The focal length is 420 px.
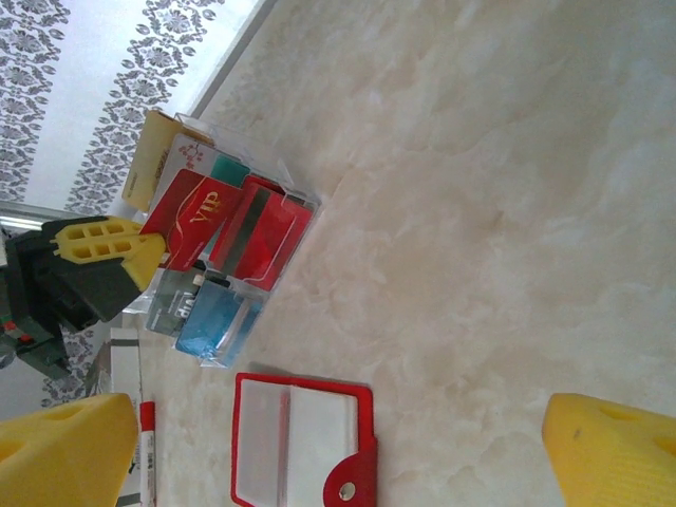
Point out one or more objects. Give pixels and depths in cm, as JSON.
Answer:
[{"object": "red card", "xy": [195, 217], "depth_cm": 29.9}]

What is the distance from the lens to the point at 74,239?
27.0 cm

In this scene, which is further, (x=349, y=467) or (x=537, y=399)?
(x=349, y=467)

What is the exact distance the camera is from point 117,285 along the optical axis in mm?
280

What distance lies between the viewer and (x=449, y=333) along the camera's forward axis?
8.90 inches

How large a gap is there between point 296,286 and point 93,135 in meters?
0.491

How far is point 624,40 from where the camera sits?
17.8 cm

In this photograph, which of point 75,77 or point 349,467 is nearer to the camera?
point 349,467

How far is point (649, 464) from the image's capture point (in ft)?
0.210

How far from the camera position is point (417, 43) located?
274 millimetres

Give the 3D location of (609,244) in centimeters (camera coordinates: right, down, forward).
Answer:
(11.4, -0.6, 17.3)

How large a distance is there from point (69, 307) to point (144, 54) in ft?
1.255

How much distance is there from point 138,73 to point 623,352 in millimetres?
601

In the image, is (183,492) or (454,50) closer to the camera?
(454,50)

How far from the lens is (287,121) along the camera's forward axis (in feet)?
1.284

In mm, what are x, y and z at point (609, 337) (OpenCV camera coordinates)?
(111, 32, 168)

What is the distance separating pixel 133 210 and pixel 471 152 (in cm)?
76.8

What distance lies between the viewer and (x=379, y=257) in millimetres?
275
